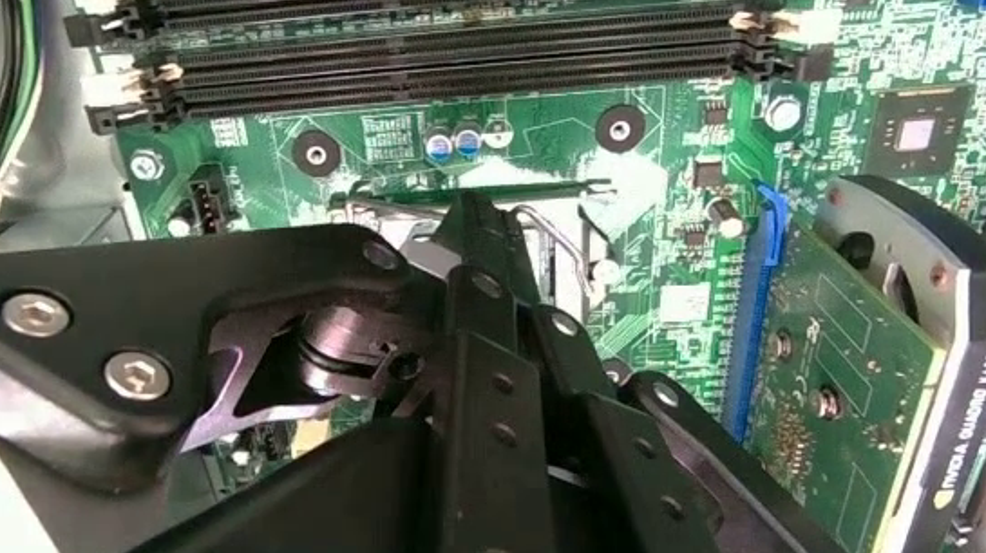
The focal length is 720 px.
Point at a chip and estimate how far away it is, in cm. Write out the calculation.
Location: (918, 127)
Edge pixels: (872, 131), (961, 131)
Size in pixels = 961 - 872 = 89 px
Actual size ~ 2.1 cm
Depth = focal length * actual size / size in pixels = 720 * 2.1 / 89 = 17.0 cm
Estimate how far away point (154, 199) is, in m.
0.187
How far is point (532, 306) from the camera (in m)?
0.133
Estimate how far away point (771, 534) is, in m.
0.097
